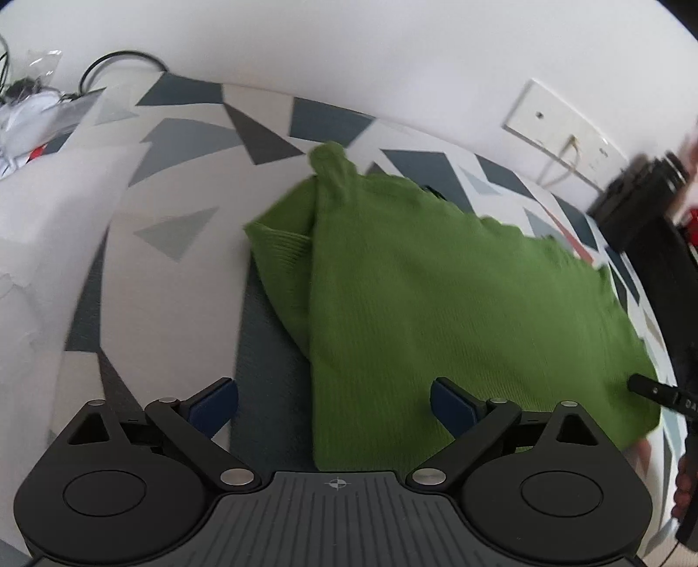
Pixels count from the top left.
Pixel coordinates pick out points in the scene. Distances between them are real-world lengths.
Operator: How distant is the spot at column 251, row 305 from the spot at column 249, row 235?
Robot: 4.3 cm
Operator: I need to know: is the spot at column 251, row 305 over 30 cm from the camera? Yes or no?
Robot: no
Operator: How much further from the camera does the spot at column 473, row 55 appear to be than the spot at column 274, row 281?
Robot: Around 12.2 cm deeper.
Operator: Can you tell me whether the spot at column 533, row 149 or the spot at column 517, row 458 is closer to the camera?
Robot: The spot at column 517, row 458 is nearer.
Operator: I'm trying to tell which is farther from the camera, the spot at column 249, row 235 or the spot at column 67, row 372.
Robot: It's the spot at column 249, row 235.
